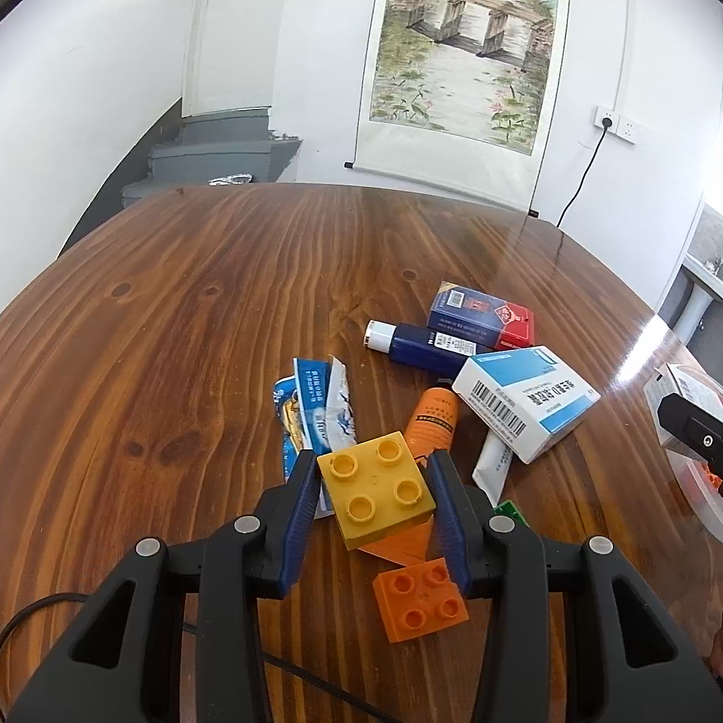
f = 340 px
**Question:** Suppose the red-and-blue pack gets bumped leftward in the photo. Does that move it toward the centre?
**Answer:** yes

**Question:** Would the yellow toy brick at pixel (380, 495) need a longer hook than the red-and-blue pack to pull it in to the camera?
**Answer:** no

**Question:** Which half of the frame is the better place to drop a tool that must not touch the red-and-blue pack, right or left?
**Answer:** left

**Question:** A vertical line starts at the photo's centre and slides sideways. To reach a side edge without ever crossing the blue-and-white box at pixel (529, 395), which way should it slide, right or left?
**Answer:** left

**Question:** If the items were listed from top to bottom as they appear in the image, would the yellow toy brick at pixel (380, 495) come before the white cap at pixel (380, 332)?
**Answer:** no

